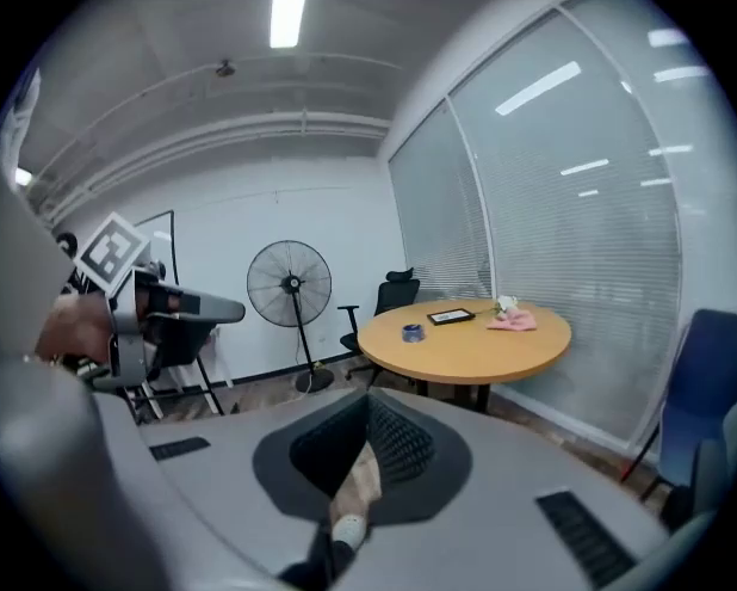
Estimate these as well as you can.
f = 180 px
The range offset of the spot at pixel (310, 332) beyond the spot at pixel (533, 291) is 4 feet.
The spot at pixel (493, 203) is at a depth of 3 feet.
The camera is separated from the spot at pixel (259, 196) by 6 feet.
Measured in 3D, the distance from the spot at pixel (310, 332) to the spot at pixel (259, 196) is 5 feet.
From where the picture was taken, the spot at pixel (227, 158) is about 5 feet away.
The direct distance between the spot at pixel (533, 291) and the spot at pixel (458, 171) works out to 3 feet.
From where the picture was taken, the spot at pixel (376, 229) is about 7 feet away.
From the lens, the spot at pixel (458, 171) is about 4 feet away.
